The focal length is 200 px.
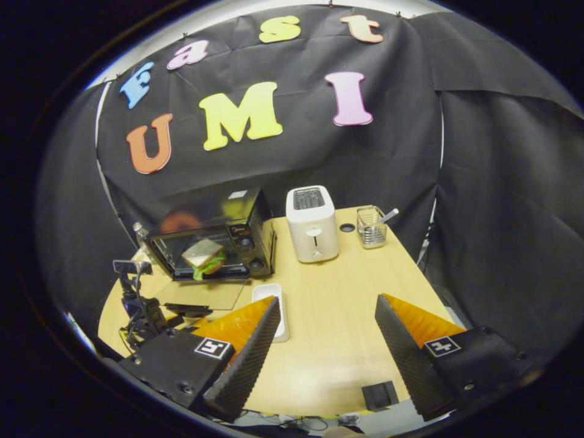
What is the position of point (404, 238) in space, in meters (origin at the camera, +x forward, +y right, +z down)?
(0.940, 0.613, 0.118)

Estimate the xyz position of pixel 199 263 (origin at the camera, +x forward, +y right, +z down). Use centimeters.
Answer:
(49.3, -26.2, 13.5)

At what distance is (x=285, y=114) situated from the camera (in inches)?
27.67

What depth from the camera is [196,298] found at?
1.532 ft

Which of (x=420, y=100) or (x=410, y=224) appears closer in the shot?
(x=420, y=100)

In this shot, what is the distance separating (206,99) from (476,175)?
3.919 feet

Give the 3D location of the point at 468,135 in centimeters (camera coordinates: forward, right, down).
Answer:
(45.3, 66.5, -38.6)

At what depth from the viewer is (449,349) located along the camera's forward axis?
4.3 centimetres

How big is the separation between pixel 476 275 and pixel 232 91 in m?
1.41

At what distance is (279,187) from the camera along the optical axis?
0.85 m

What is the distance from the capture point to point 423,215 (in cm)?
86.5

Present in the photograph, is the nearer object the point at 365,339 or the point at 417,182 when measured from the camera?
the point at 365,339

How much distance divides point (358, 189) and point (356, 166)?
0.12 meters

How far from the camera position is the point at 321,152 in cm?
76.7

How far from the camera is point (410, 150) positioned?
0.71m

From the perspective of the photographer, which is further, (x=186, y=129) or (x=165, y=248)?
(x=186, y=129)

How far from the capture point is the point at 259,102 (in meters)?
0.68

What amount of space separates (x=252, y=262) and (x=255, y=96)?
29.06 inches

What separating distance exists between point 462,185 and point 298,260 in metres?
0.76

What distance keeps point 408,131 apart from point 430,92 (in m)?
0.28

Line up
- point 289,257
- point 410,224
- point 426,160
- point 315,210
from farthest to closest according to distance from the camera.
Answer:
point 410,224 > point 426,160 > point 289,257 > point 315,210

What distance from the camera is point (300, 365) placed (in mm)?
272

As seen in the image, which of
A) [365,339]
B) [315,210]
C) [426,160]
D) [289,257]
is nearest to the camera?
[365,339]
